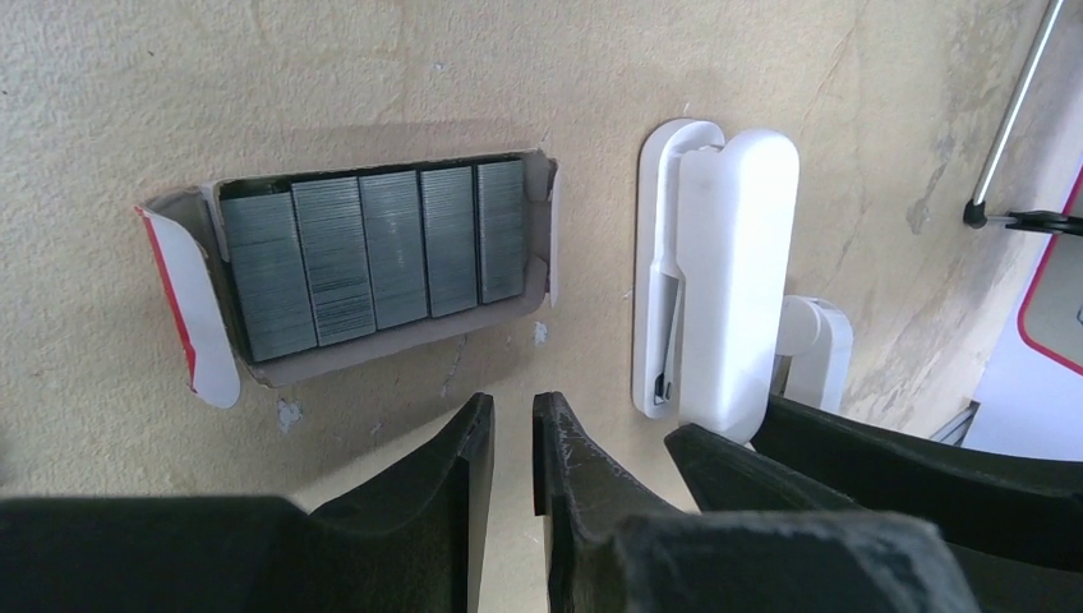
Give me a length estimate for the small grey block at pixel x=448, y=181. Use cm. Number only.
Answer: 3.4
Width of the small grey block at pixel x=448, y=181 please. Use cm. Number only.
Answer: 1.1
